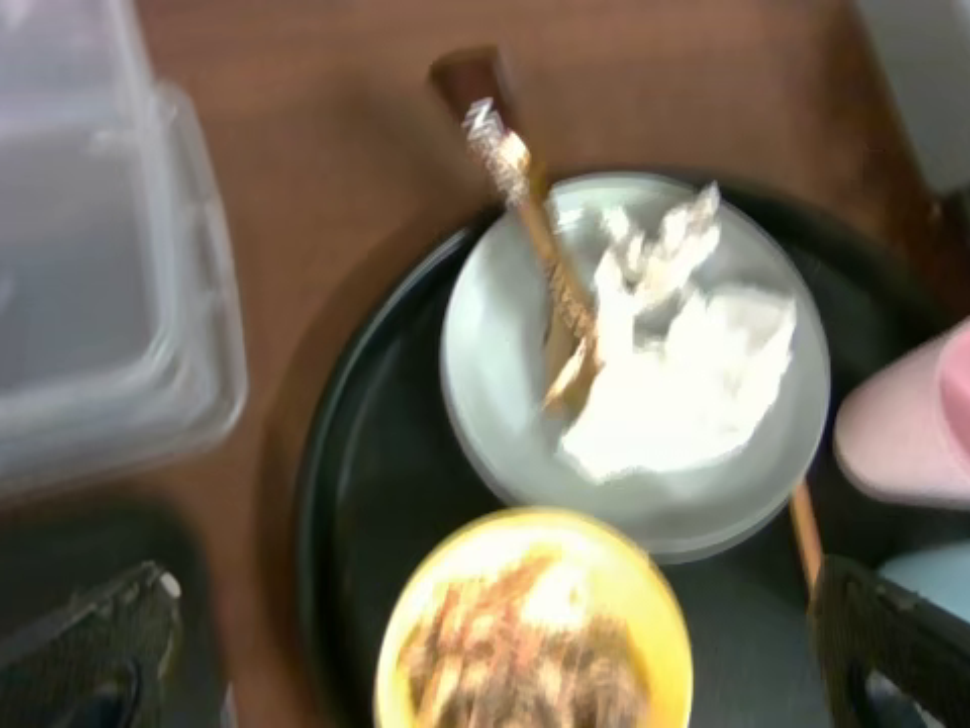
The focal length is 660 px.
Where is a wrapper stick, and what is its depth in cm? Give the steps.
Position in the image: (467, 77)
Edges: (462, 51), (585, 396)
Size in the image = √((585 - 462)² + (396 - 51)²) = 366 px
Physical size ≈ 16.6 cm
Distance = focal length · physical size / size in the image = 660 · 16.6 / 366 = 29.9 cm
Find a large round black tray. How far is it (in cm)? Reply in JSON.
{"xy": [391, 486], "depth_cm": 30.4}
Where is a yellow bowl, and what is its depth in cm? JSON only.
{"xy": [486, 547], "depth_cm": 26.4}
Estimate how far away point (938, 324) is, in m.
0.35
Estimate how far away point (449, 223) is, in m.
0.35
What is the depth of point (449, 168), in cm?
35.9
